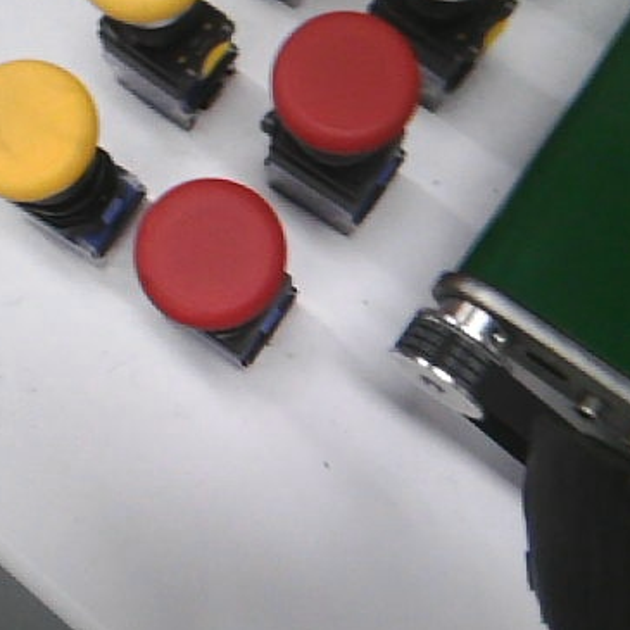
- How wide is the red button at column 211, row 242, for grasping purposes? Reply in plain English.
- 1.5 inches or so.
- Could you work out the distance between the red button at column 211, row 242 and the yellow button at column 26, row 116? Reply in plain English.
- Straight line: 2.3 inches.
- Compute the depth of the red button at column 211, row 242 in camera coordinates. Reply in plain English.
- It's roughly 8.2 inches from the lens.
